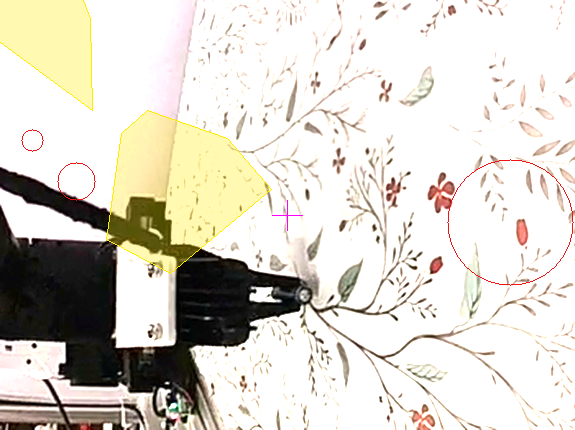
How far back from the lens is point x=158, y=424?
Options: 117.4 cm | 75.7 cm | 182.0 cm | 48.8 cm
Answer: 75.7 cm
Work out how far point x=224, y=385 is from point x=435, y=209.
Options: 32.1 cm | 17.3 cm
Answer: 32.1 cm
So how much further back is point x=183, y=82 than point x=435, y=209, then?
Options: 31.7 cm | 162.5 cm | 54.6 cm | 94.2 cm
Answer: 54.6 cm
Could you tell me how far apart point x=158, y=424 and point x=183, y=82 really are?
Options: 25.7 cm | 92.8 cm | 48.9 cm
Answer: 48.9 cm
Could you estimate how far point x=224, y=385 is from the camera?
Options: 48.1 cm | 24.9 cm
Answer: 48.1 cm
